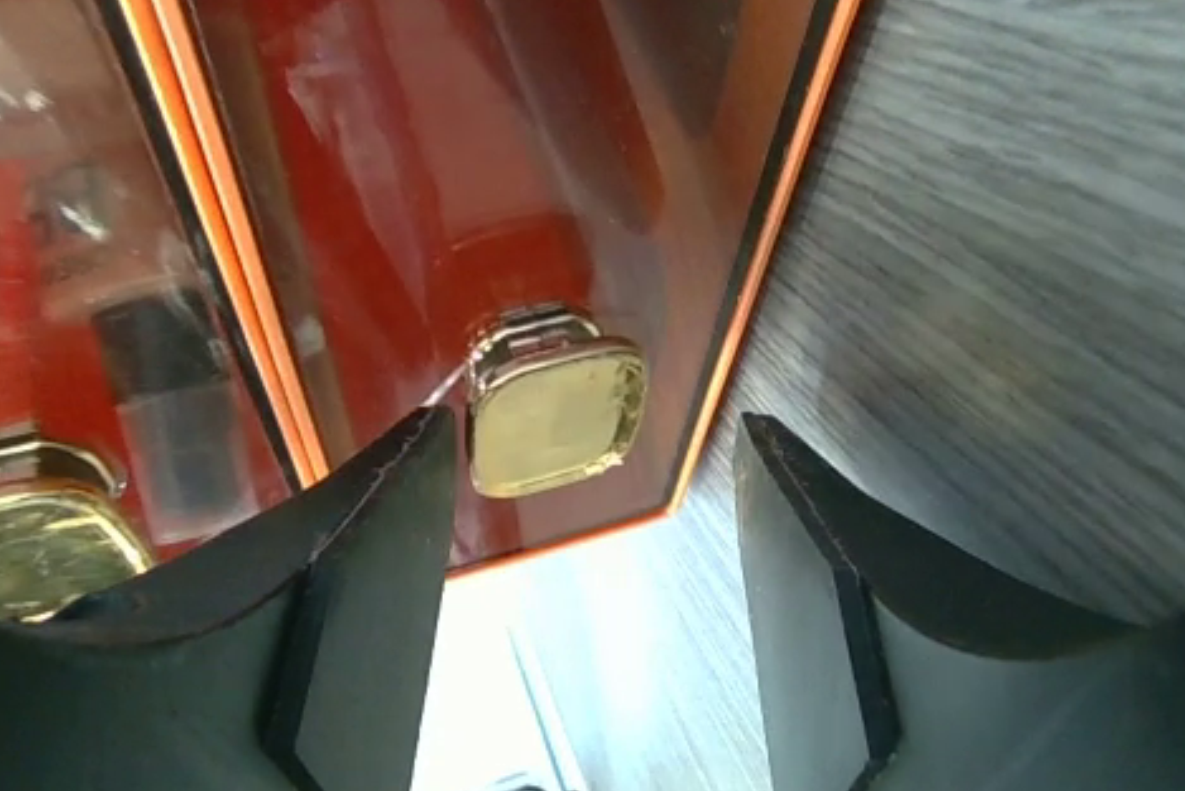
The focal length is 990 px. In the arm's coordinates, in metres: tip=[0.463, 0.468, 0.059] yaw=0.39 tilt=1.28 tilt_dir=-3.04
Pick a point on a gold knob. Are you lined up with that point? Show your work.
Gold knob: at (554, 410)
Where the gripper would land if it went straight down: (591, 424)
Offset right in the picture ≈ 0.003 m
Offset up in the picture ≈ 0.007 m
Picture right, in the arm's axes = (cos(yaw), sin(yaw)) = (cos(0.39), sin(0.39)) = (0.925, 0.380)
Picture up, in the arm's axes = (-sin(yaw), cos(yaw)) = (-0.380, 0.925)
Move = offset right * picture right + offset up * picture up = 0.003 * (0.925, 0.380) + 0.007 * (-0.380, 0.925) = (0.000, 0.008) m
New position = tip + move = (0.463, 0.468) + (0.000, 0.008) = (0.463, 0.476) m
Distance to move = sqrt(0.000^2 + 0.008^2) = 0.008 m
Lined up (within 0.02 m)? 0.008 < 0.02, so yes
